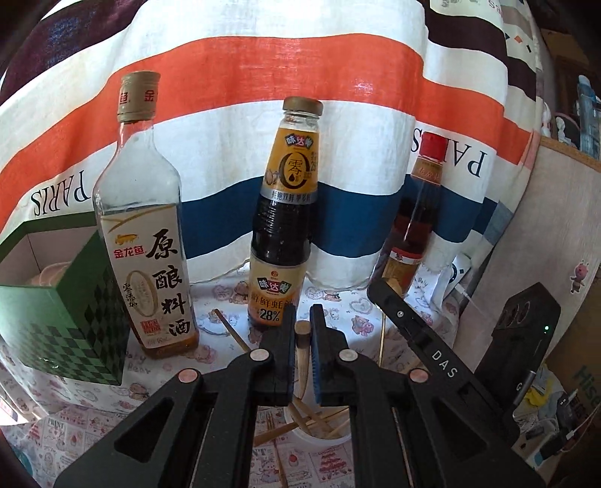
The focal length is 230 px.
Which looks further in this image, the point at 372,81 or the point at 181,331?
the point at 181,331

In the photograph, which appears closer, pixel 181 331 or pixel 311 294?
pixel 181 331

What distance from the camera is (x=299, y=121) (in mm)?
161

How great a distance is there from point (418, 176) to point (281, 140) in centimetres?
18.1

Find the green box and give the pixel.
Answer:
[63, 330]

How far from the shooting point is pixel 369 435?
0.136 feet

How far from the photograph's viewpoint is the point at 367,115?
0.500ft

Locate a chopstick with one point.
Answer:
(302,356)

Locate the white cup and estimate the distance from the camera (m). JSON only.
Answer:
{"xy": [319, 431], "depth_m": 0.193}

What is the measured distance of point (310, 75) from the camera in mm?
157

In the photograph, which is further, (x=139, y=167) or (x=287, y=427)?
(x=287, y=427)

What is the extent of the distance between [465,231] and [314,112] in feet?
0.84

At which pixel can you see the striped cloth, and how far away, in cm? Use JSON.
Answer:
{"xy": [338, 93], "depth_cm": 15.6}

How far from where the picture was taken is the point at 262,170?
0.694ft

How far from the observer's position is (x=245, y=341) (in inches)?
9.54

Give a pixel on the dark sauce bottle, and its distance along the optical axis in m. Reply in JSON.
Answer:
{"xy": [285, 225], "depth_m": 0.198}

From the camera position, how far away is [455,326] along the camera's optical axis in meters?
0.32

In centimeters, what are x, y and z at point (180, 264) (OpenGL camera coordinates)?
(-9.4, -1.1, -16.6)

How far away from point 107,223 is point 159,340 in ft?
0.41

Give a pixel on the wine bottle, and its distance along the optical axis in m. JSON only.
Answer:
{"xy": [146, 232], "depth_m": 0.135}

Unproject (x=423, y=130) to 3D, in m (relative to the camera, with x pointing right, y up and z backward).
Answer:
(0.162, 0.158, -0.240)

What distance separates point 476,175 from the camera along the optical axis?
212 mm

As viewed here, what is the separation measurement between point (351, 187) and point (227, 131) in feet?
0.38
